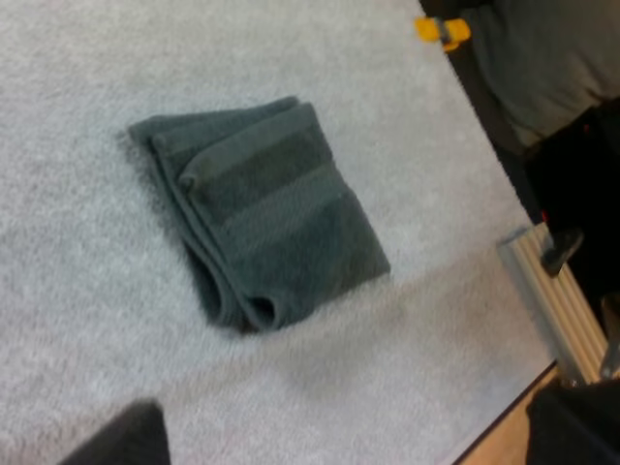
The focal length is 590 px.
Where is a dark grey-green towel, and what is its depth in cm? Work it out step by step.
Position in the image: (278, 236)
Edges: (222, 112), (308, 314)
Apparent size = √((308 - 222)² + (314 - 112)²) = 220 px
Real size ≈ 13.8 cm
Distance from the camera = focal length · real size / apparent size = 590 · 13.8 / 220 = 37.0 cm
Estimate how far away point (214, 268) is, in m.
0.331
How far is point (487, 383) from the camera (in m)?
0.464
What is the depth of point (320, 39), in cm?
46.8
